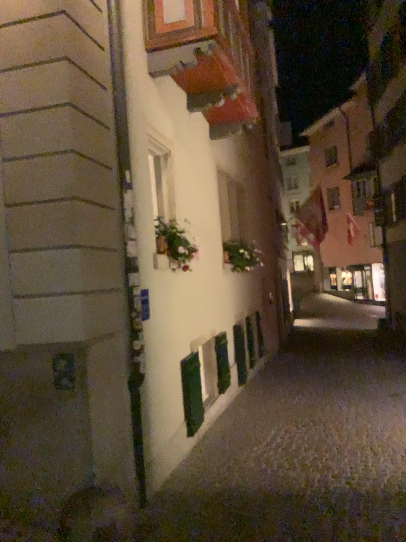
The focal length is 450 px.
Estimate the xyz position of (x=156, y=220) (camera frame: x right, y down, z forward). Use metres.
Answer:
(-0.45, -0.44, 4.49)

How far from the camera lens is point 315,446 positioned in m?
4.75

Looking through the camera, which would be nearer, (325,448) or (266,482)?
(266,482)

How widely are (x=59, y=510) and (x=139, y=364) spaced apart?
1.18 meters

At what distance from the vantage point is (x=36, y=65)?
3.12 metres

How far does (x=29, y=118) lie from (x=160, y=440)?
10.3ft

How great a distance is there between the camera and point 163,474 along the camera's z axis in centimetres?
423

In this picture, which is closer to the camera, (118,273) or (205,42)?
(118,273)

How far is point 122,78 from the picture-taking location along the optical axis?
3986 millimetres

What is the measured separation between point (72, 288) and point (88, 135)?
1.08 metres

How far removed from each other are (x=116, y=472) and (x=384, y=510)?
80.2 inches

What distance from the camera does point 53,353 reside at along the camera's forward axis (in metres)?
3.06

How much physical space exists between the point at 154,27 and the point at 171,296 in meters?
2.72

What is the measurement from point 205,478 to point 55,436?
5.46 feet

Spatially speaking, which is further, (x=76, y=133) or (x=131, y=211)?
(x=131, y=211)

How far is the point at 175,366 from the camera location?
4.93 metres

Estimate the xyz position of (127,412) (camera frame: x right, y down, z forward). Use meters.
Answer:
(-0.54, 1.06, 3.26)

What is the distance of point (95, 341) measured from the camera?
3275 mm

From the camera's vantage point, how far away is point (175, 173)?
4949 mm

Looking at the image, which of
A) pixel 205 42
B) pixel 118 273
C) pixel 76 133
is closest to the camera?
pixel 76 133

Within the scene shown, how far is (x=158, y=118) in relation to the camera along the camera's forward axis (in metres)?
4.70

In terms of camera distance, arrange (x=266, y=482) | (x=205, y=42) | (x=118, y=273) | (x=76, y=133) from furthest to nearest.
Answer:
1. (x=205, y=42)
2. (x=266, y=482)
3. (x=118, y=273)
4. (x=76, y=133)

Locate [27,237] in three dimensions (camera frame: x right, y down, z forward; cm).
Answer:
(-121, -19, 315)
